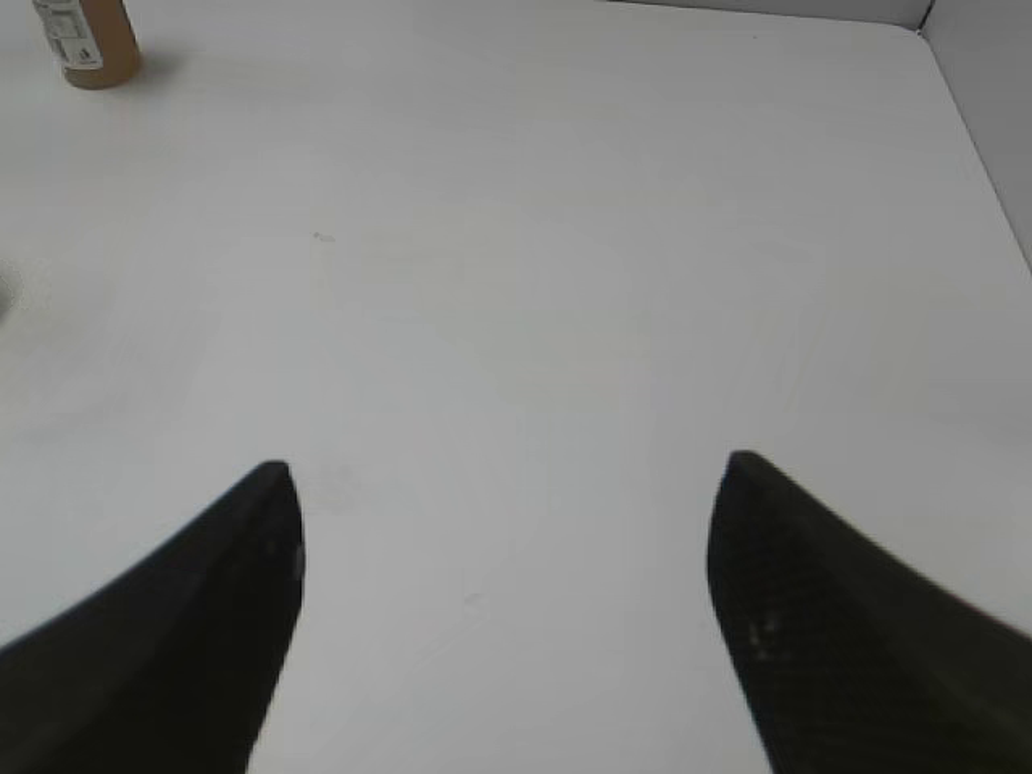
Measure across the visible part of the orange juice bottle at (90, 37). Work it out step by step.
Real size ~ 5.0 cm
Opposite edges: (52, 51), (129, 24)
Apparent size = sqrt((129 - 52)**2 + (51 - 24)**2) = 82 px
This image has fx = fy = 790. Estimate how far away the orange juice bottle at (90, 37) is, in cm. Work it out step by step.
Distance from the camera = focal length * real size / apparent size = 790 * 5.0 / 82 = 48.2 cm
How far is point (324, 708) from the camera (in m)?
0.297
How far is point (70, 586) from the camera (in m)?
0.321
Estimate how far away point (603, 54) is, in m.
0.572
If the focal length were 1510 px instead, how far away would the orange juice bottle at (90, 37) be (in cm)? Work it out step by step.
Distance from the camera = focal length * real size / apparent size = 1510 * 5.0 / 82 = 92.1 cm
